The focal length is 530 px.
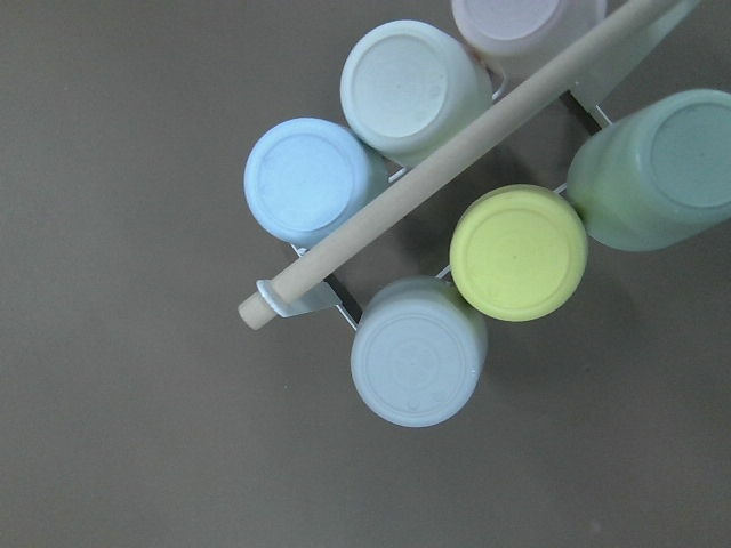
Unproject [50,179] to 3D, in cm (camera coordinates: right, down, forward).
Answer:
(-25.1, -7.8, 42.1)

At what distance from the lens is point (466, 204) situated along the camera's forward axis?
38.8cm

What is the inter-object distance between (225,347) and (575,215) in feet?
0.905

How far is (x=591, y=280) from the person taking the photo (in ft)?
1.235

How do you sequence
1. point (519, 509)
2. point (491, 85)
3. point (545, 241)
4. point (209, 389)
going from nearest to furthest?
1. point (545, 241)
2. point (491, 85)
3. point (519, 509)
4. point (209, 389)

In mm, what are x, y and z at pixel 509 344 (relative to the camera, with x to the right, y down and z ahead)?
(103, 48, 382)

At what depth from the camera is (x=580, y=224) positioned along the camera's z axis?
0.226 m

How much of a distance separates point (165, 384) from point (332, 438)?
13.6cm

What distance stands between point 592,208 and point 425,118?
100mm

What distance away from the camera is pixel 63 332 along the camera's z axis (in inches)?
16.45

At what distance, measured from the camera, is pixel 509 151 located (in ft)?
1.263

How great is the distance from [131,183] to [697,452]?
458 millimetres

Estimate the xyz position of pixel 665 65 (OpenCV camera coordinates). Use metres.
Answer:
(0.212, -0.150, 0.375)

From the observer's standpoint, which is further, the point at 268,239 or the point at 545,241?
the point at 268,239

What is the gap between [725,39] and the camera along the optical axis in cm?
37.2

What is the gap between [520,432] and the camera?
1.245 feet

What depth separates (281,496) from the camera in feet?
1.304

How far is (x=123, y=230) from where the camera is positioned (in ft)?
1.359

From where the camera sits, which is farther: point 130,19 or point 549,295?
point 130,19

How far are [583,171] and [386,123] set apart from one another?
0.370 ft

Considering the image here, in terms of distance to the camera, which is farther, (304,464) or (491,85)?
(304,464)

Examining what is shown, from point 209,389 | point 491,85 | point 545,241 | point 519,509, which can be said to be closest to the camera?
point 545,241

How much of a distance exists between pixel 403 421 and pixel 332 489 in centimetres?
18.8
